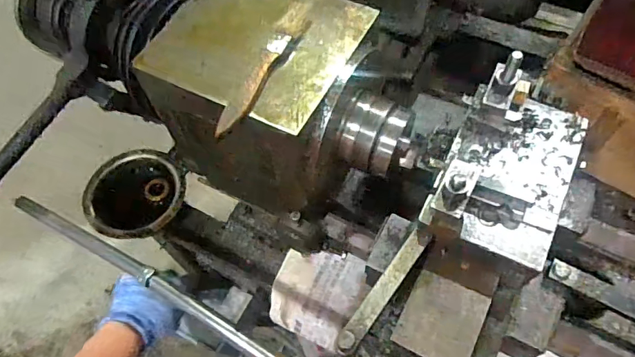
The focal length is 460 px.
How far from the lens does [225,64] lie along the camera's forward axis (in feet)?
1.393

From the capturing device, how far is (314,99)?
14.94 inches

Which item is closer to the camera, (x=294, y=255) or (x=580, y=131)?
(x=580, y=131)

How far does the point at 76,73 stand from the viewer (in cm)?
51.6

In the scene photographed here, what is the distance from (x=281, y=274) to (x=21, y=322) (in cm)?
113.2

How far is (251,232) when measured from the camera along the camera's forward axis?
64.0 cm

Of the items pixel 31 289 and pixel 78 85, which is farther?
pixel 31 289

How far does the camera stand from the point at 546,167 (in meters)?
0.444

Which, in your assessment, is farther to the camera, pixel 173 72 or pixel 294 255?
pixel 294 255

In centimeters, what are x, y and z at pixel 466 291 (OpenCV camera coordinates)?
(13.8, 10.5, 42.9)

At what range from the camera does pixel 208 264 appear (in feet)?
2.163

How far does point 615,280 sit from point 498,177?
0.184 meters

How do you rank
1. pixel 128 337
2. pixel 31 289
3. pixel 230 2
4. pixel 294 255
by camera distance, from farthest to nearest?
pixel 31 289, pixel 294 255, pixel 128 337, pixel 230 2

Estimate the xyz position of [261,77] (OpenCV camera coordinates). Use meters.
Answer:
(-0.047, -0.084, 0.386)

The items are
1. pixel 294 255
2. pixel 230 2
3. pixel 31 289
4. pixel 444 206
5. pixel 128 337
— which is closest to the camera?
pixel 444 206

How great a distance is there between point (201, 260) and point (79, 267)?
959mm

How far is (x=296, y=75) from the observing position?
1.279 ft

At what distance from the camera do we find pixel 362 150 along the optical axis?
1.383ft

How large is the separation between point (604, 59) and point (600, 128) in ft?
0.306

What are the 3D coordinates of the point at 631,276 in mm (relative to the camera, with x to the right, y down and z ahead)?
(329, 103, 485)

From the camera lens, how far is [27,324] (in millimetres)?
1362

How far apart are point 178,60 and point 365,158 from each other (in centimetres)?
18.8

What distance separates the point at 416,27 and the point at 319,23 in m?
0.239
